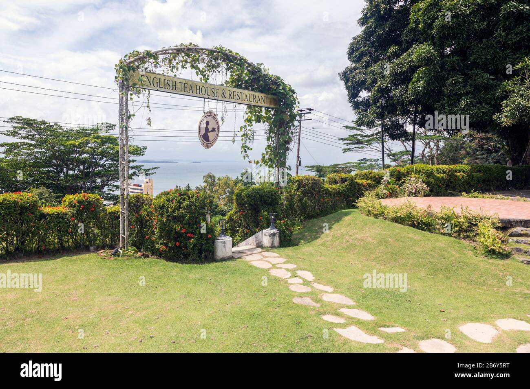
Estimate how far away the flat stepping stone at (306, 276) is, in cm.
621.1
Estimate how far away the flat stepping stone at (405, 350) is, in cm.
339.3
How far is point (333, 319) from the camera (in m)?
4.21
